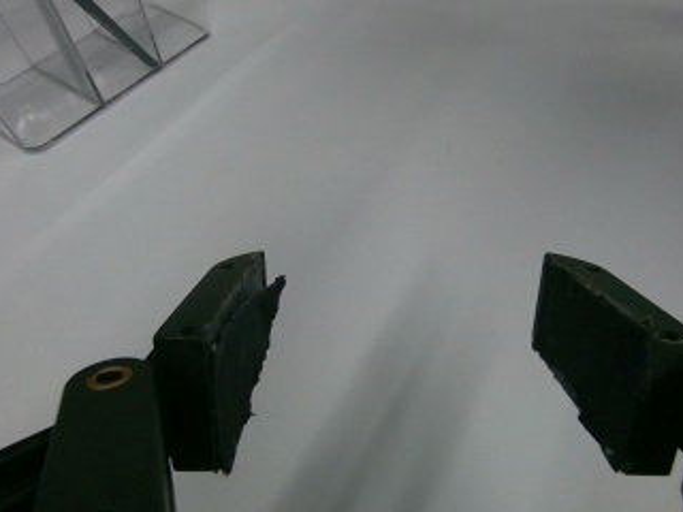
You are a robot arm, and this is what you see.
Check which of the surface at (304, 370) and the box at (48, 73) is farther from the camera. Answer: box at (48, 73)
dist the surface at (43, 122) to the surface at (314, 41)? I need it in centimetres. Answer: 15
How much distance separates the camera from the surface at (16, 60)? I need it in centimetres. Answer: 20
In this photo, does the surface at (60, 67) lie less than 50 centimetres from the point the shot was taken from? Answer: yep
